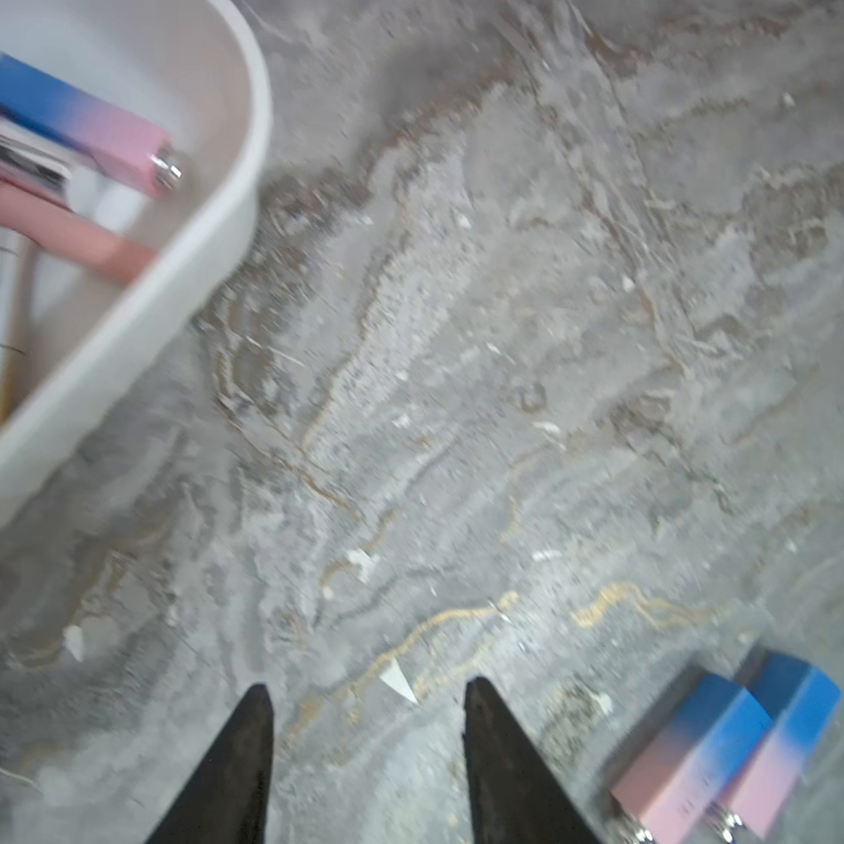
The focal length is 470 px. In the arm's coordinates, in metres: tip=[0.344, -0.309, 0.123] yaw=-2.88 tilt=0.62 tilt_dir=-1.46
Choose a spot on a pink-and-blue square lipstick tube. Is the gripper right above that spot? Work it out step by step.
Pink-and-blue square lipstick tube: pixel (693, 757)
Where the gripper would land: (342, 598)
Error right in the picture ≈ 0.144 m
Error up in the picture ≈ -0.060 m
Picture right, in the arm's axes = (cos(yaw), sin(yaw)) = (cos(-2.88), sin(-2.88)) = (-0.966, -0.259)
Picture up, in the arm's axes = (-sin(yaw), cos(yaw)) = (0.259, -0.966)
Move = error right * picture right + error up * picture up = 0.144 * (-0.966, -0.259) + (-0.060) * (0.259, -0.966) = (-0.155, 0.021) m
New position = tip + move = (0.344, -0.309) + (-0.155, 0.021) = (0.189, -0.288) m
Length of the move = sqrt((-0.155)^2 + 0.021^2) = 0.156 m
Lined up (within 0.02 m)? 0.156 >= 0.02, so no
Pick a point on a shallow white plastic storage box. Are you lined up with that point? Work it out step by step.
Shallow white plastic storage box: pixel (107, 54)
Where the gripper would land: (342, 598)
Error right in the picture ≈ -0.101 m
Error up in the picture ≈ 0.211 m
Picture right, in the arm's axes = (cos(yaw), sin(yaw)) = (cos(-2.88), sin(-2.88)) = (-0.966, -0.259)
Picture up, in the arm's axes = (-sin(yaw), cos(yaw)) = (0.259, -0.966)
Move = error right * picture right + error up * picture up = -0.101 * (-0.966, -0.259) + 0.211 * (0.259, -0.966) = (0.152, -0.178) m
New position = tip + move = (0.344, -0.309) + (0.152, -0.178) = (0.496, -0.487) m
Length of the move = sqrt(0.152^2 + (-0.178)^2) = 0.234 m
Lined up (within 0.02 m)? 0.234 >= 0.02, so no
